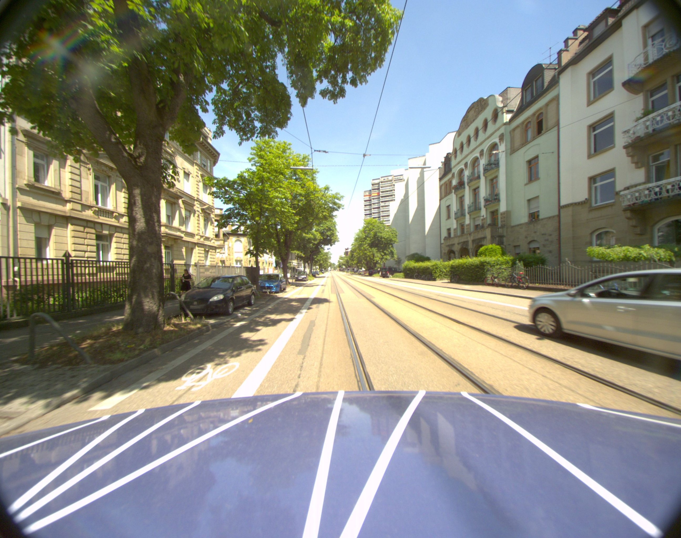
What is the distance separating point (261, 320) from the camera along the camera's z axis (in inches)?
337

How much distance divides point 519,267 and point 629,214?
5643 millimetres

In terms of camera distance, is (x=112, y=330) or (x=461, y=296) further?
(x=461, y=296)

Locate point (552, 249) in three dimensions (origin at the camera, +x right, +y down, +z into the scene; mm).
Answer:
(16637, -1714, 18864)

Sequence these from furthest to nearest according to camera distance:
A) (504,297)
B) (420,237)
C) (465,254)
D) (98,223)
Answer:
(420,237)
(465,254)
(98,223)
(504,297)

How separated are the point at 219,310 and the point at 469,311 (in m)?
8.93

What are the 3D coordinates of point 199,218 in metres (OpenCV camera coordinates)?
(-15.81, -5.89, 26.47)

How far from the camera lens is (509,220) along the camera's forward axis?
22941 mm

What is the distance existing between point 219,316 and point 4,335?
16.2ft

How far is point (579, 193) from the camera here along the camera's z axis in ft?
55.1

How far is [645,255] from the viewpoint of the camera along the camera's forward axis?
9.92m

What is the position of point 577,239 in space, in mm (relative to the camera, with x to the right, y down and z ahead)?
(16694, -2280, 16955)

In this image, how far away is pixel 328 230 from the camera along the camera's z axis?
158 feet

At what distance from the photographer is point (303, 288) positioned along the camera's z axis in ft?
72.1

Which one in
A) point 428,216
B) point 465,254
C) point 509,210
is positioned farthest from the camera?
point 428,216

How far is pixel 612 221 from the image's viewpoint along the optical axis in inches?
587

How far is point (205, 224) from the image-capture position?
2822 cm

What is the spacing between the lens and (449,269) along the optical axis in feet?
85.8

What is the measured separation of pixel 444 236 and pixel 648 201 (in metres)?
24.8

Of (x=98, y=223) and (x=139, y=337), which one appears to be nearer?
(x=139, y=337)

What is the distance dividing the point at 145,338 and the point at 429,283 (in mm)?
22564

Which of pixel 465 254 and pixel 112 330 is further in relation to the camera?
pixel 465 254

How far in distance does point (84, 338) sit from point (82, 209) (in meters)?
13.3
